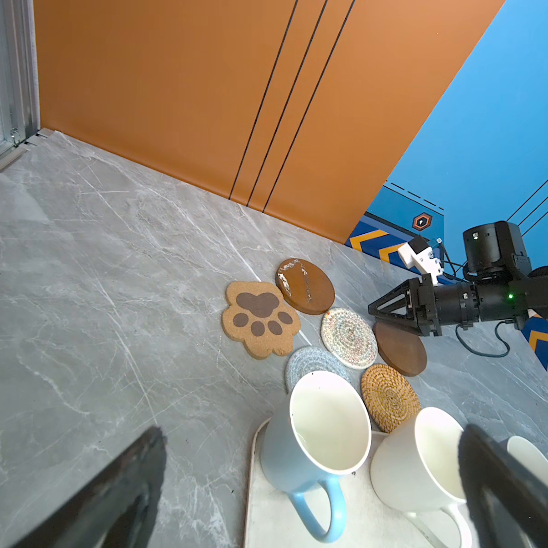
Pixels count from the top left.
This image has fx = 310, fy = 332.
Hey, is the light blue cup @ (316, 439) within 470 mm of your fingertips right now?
yes

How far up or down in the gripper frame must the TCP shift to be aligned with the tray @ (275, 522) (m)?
down by 0.245 m

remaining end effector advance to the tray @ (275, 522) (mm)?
100 mm

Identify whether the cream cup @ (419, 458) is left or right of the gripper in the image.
right

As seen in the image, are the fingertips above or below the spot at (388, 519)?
above

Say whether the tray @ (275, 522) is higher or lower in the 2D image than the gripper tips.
lower

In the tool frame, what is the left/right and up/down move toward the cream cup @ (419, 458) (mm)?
right by 104 mm; down by 194 mm

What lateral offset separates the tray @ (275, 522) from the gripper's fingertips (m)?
left by 0.034 m

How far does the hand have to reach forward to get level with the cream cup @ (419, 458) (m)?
0.123 m

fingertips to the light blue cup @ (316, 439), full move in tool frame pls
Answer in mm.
right by 6 mm; down by 217 mm; forward by 161 mm

